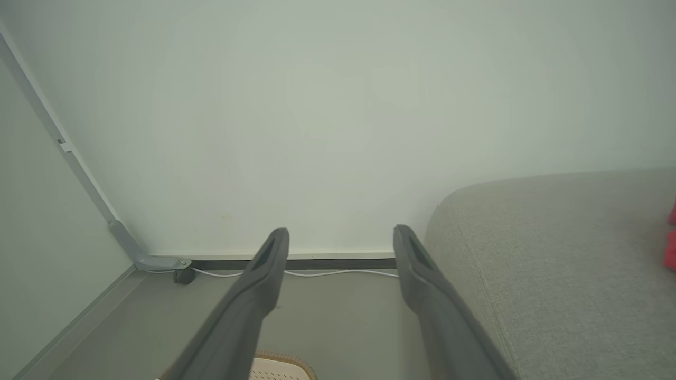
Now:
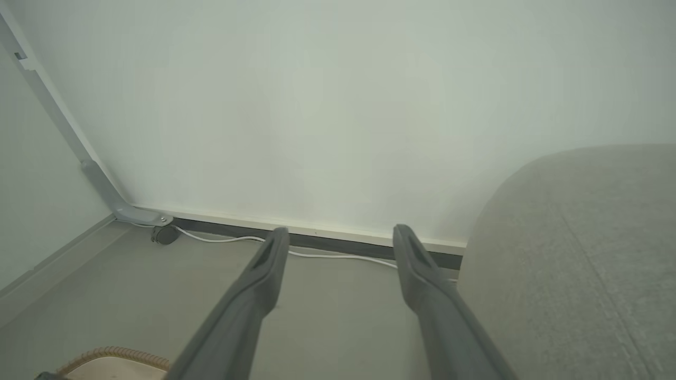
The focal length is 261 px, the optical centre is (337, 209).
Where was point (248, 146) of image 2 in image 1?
[260, 197]
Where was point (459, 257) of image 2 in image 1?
hidden
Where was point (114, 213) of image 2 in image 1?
[135, 264]
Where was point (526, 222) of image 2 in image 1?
[443, 229]
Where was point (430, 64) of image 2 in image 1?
[384, 139]
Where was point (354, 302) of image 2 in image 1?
[353, 303]
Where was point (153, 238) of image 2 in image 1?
[175, 280]
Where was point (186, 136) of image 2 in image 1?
[208, 194]
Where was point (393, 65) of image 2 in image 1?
[362, 141]
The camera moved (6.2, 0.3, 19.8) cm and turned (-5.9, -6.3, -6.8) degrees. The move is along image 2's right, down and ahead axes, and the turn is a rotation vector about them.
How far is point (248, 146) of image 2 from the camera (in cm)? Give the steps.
In image 1: (260, 197)
Lens distortion: small
Without the rotation = (260, 197) rotated by (5.9, 6.3, 6.8) degrees = (293, 163)
Shift in x = 293 - 248 = 45 px
Pixels from centre = 293 - 337 = -44 px
Depth = (focal length * move right - pixels from centre * move ahead) / shift = (261 * 6.2 - (-44) * 19.8) / 45 = (1618.2 - (-871.2)) / 45 = 2489.4 / 45 = 55.3 cm
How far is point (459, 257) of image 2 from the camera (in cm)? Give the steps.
In image 1: hidden, so can't triangulate
Depth by eye ≈ 54.1 cm
